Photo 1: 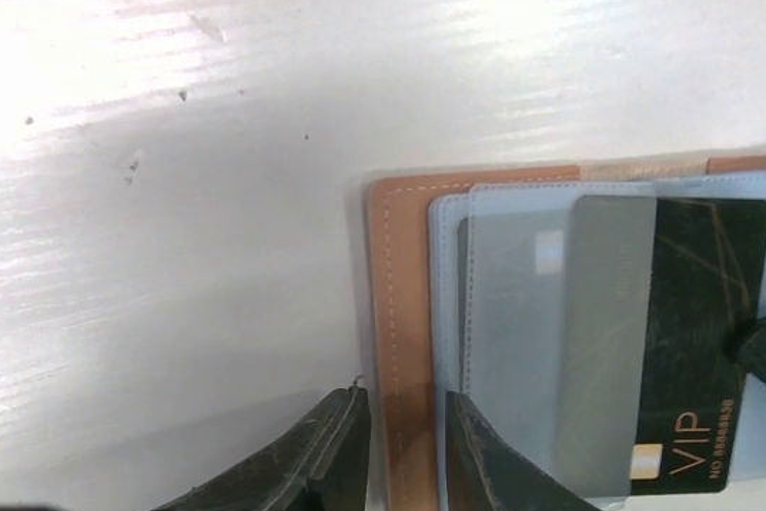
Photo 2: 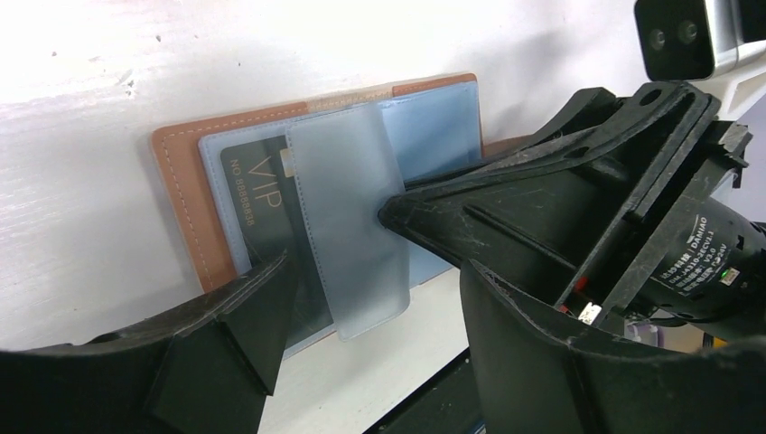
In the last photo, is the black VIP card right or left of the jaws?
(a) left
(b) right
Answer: a
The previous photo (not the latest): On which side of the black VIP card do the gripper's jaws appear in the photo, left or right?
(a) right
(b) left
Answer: b
